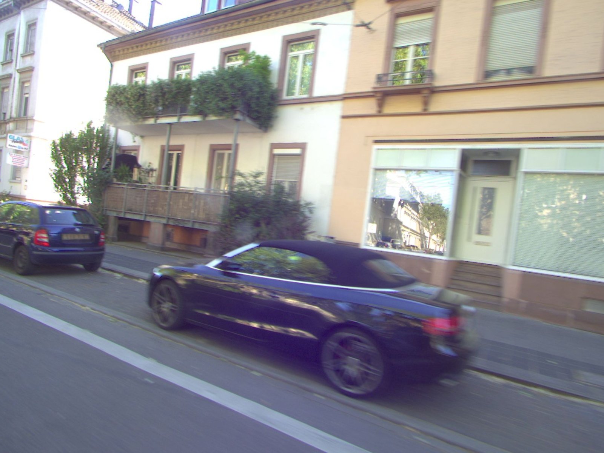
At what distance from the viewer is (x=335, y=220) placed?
1075 cm

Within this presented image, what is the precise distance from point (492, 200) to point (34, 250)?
10.5 meters

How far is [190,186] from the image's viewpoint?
1372 centimetres

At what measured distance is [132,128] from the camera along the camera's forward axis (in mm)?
13790

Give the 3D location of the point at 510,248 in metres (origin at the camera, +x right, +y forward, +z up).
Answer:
(5.13, 9.38, -0.54)

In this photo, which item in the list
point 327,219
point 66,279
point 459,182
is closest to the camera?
point 66,279

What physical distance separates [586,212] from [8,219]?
40.3ft

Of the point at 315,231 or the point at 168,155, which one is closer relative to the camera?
the point at 315,231

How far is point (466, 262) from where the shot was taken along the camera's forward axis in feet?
32.4

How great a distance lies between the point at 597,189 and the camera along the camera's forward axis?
797 centimetres

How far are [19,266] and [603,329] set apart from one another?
1175 cm

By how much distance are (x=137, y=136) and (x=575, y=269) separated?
15.1 m

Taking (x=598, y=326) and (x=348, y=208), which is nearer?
(x=598, y=326)

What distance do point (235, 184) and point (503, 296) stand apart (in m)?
8.49

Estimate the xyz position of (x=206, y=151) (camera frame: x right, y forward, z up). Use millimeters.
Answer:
(-3468, 13431, 2612)

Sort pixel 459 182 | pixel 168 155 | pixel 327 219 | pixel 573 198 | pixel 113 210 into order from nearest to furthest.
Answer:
pixel 573 198 < pixel 459 182 < pixel 327 219 < pixel 168 155 < pixel 113 210

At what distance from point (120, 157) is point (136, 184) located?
1.55 metres

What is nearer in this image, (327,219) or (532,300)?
(532,300)

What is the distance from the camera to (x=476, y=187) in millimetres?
9901

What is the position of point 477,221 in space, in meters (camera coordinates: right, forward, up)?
(4.57, 9.91, 0.13)

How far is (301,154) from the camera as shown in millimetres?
11461

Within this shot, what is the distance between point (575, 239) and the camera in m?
8.07

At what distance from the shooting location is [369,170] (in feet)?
33.9
